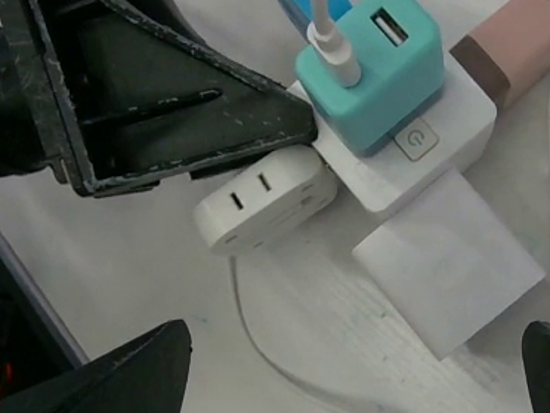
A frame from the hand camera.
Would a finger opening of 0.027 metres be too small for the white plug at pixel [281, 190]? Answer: Yes
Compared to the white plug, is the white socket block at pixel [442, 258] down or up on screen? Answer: Down
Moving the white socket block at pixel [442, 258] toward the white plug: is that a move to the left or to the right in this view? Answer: Left
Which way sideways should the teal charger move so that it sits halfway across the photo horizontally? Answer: Left
